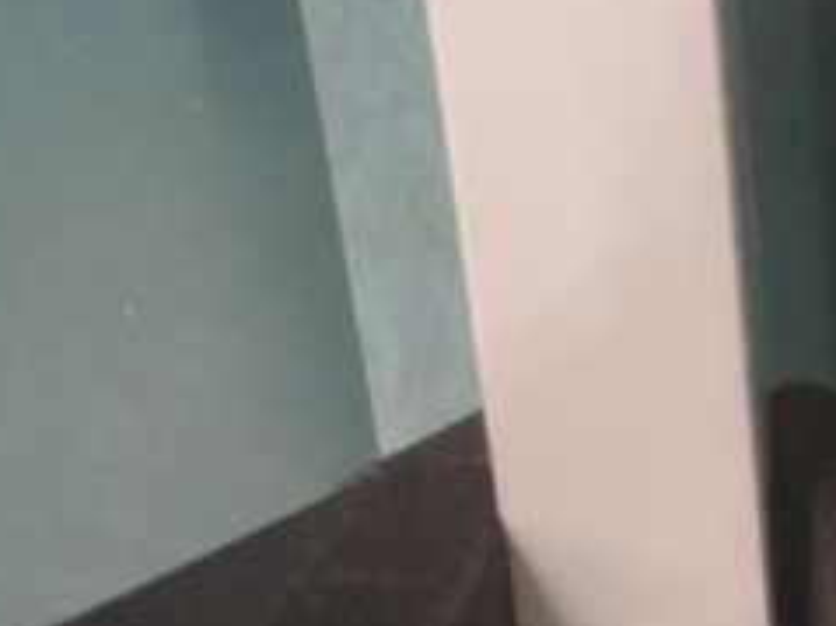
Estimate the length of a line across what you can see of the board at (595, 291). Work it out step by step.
True span ≈ 1.4 cm
Edges: (468, 303), (740, 279)
Span in pixels = √((740 − 468)² + (303 − 279)²) = 273 px
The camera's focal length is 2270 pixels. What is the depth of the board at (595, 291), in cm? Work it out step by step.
Distance from the camera = focal length × true span / span in pixels = 2270 × 1.4 / 273 = 11.6 cm
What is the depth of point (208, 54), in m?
0.16
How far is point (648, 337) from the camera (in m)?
0.12
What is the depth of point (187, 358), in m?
0.17
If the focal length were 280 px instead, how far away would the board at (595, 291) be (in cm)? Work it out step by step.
Distance from the camera = focal length × true span / span in pixels = 280 × 1.4 / 273 = 1.4 cm
